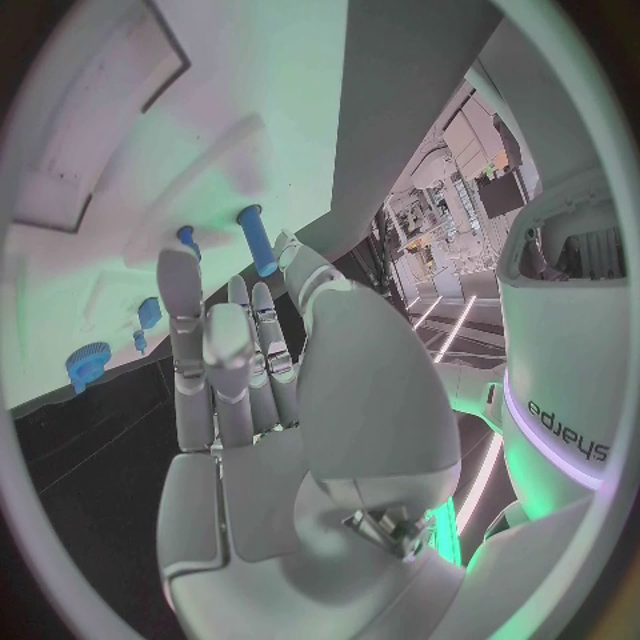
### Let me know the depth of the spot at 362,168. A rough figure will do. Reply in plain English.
Depth: 172 millimetres.

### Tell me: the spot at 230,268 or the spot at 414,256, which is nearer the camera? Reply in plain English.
the spot at 230,268

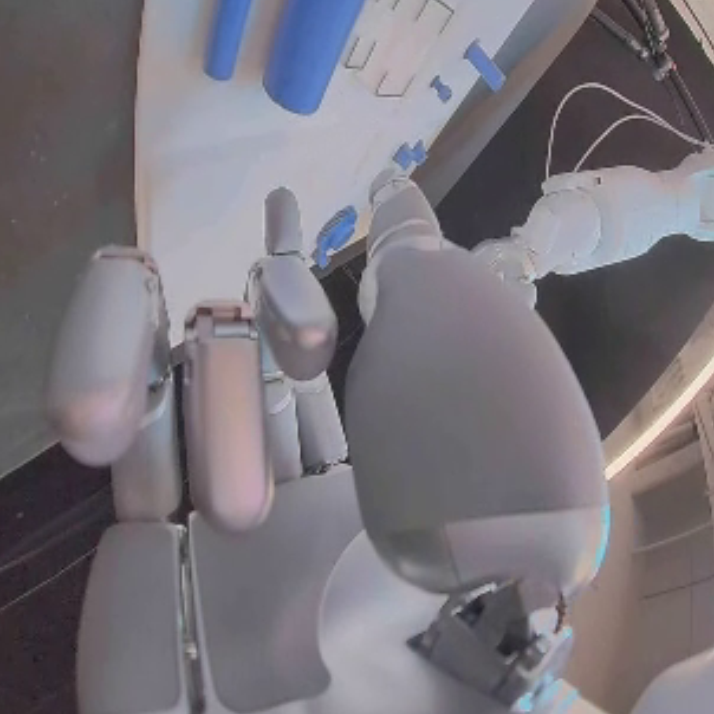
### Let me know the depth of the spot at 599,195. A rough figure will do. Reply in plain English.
Depth: 340 millimetres.

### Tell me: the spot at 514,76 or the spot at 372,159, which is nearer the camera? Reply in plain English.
the spot at 372,159

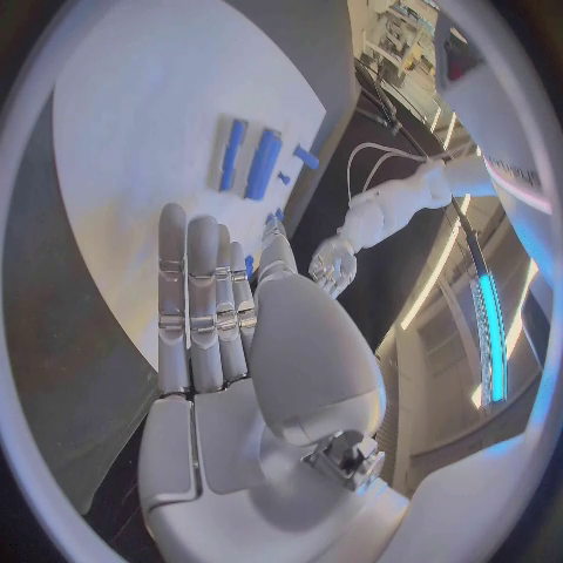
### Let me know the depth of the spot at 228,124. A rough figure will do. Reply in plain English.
Depth: 104 millimetres.

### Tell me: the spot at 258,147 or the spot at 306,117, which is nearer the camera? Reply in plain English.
the spot at 258,147

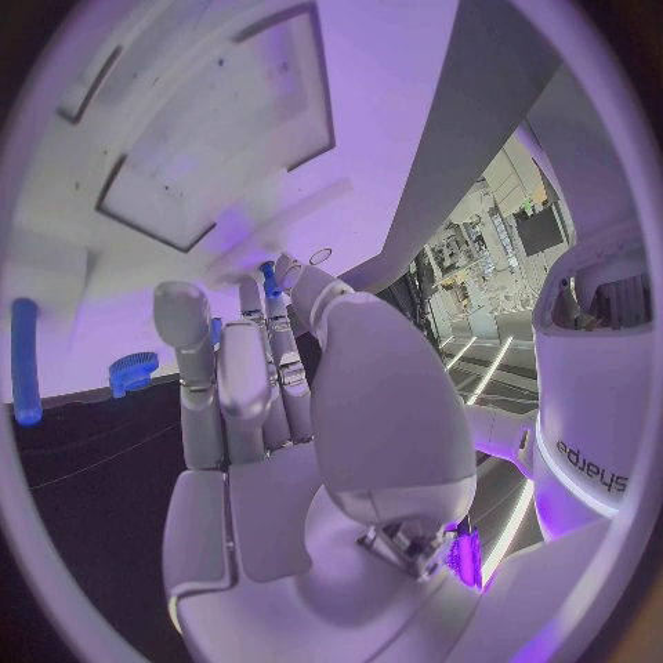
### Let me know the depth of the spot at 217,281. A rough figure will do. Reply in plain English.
Depth: 119 millimetres.

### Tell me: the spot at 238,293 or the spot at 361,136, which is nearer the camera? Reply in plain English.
the spot at 361,136

